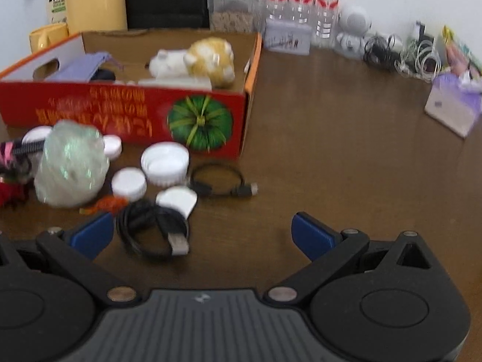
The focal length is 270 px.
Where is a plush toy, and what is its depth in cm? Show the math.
Position in the image: (210, 56)
Endpoints: (185, 64), (233, 61)
Size in the image = √((233 - 185)² + (64 - 61)²) = 48 px
Actual size ≈ 5.6 cm
Depth = focal length × actual size / size in the image = 270 × 5.6 / 48 = 31.5 cm
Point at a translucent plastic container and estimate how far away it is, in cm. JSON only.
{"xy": [232, 8], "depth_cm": 53.7}
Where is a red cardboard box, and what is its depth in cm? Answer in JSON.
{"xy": [206, 121], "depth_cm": 23.6}
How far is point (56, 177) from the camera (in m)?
0.18
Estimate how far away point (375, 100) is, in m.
0.39
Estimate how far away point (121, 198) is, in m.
0.20
